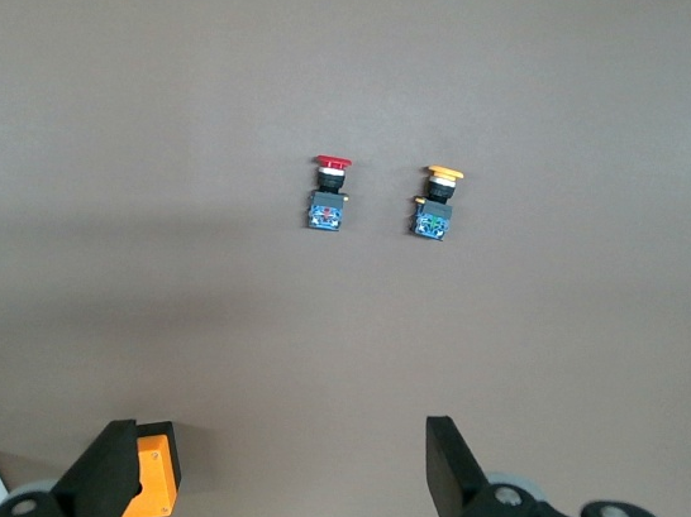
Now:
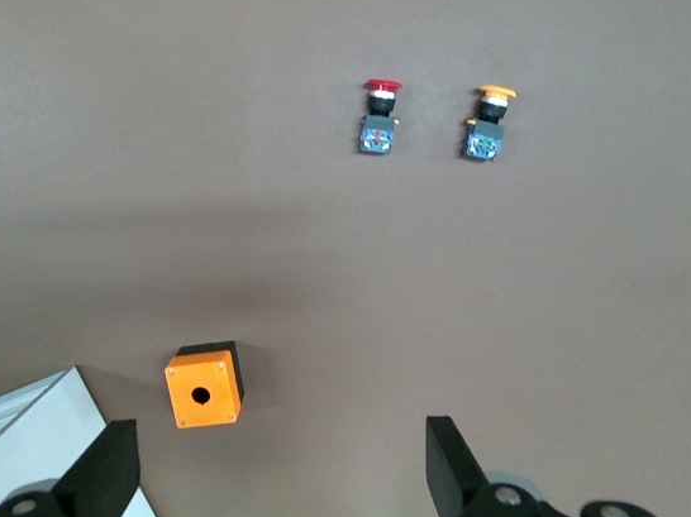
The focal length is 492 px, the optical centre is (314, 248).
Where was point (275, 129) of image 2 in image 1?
[220, 201]
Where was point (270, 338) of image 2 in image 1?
[210, 418]
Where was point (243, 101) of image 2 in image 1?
[187, 171]
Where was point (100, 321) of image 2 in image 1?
[20, 402]
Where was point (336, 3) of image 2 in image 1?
[286, 77]
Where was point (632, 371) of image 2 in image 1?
[574, 445]
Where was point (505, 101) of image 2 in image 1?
[453, 182]
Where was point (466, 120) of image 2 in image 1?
[415, 198]
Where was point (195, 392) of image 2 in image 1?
hidden
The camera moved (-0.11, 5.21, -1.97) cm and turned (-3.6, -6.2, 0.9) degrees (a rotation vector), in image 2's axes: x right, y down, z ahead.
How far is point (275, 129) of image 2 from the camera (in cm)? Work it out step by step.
Match in image 1: (220, 201)
Lens distortion: small
Without the rotation = (220, 201) rotated by (3.6, 6.2, -0.9) degrees = (273, 172)
Parallax in y = 172 - 129 = 43 px
Pixels from centre = 172 - 248 = -76 px
Depth = (focal length * move down - pixels from centre * move ahead) / parallax = (492 * 5.21 - (-76) * (-1.97)) / 43 = (2563.32 - 149.72) / 43 = 2413.6 / 43 = 56.1 cm
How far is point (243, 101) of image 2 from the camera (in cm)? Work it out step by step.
Match in image 1: (187, 171)
Lens distortion: small
Without the rotation = (187, 171) rotated by (3.6, 6.2, -0.9) degrees = (240, 143)
Parallax in y = 143 - 101 = 42 px
Pixels from centre = 143 - 248 = -105 px
Depth = (focal length * move down - pixels from centre * move ahead) / parallax = (492 * 5.21 - (-105) * (-1.97)) / 42 = (2563.32 - 206.85) / 42 = 2356.47 / 42 = 56.1 cm
